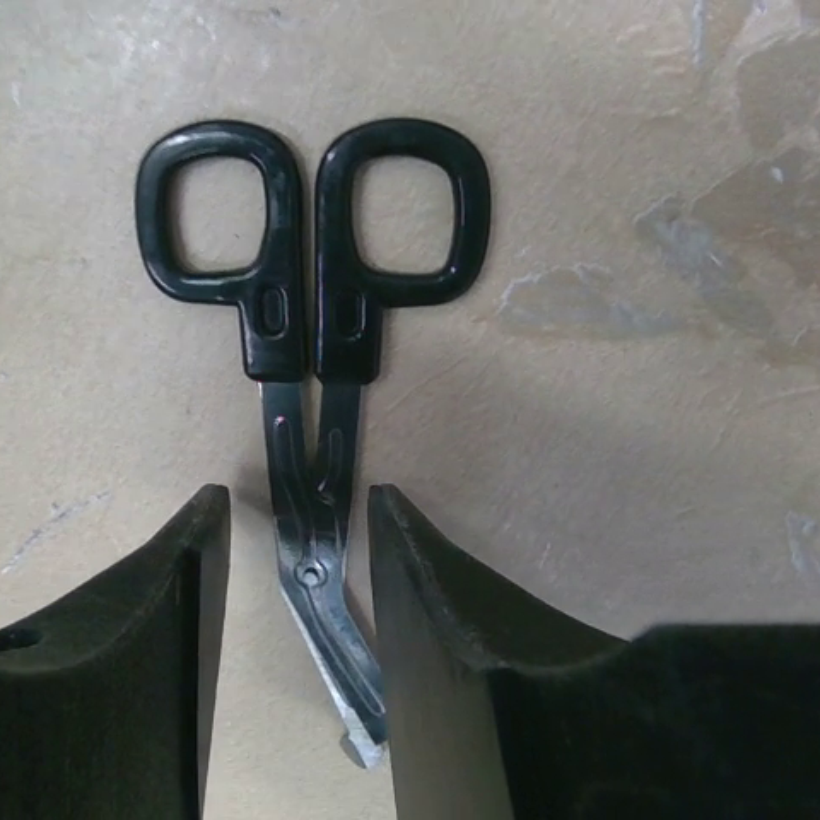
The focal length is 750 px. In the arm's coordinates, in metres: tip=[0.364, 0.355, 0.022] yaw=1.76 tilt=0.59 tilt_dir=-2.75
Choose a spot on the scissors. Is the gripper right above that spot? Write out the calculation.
Scissors: pixel (359, 291)
Going straight down, the gripper lands at: (301, 488)
Error right in the picture: about 0.011 m
Error up in the picture: about 0.041 m
Picture right, in the arm's axes = (cos(yaw), sin(yaw)) = (cos(1.76), sin(1.76)) = (-0.188, 0.982)
Picture up, in the arm's axes = (-sin(yaw), cos(yaw)) = (-0.982, -0.188)
Move = error right * picture right + error up * picture up = 0.011 * (-0.188, 0.982) + 0.041 * (-0.982, -0.188) = (-0.042, 0.003) m
Target = tip + move = (0.364, 0.355) + (-0.042, 0.003) = (0.322, 0.358) m
Distance to move = sqrt((-0.042)^2 + 0.003^2) = 0.042 m
Lined up (within 0.02 m)? 0.042 >= 0.02, so no
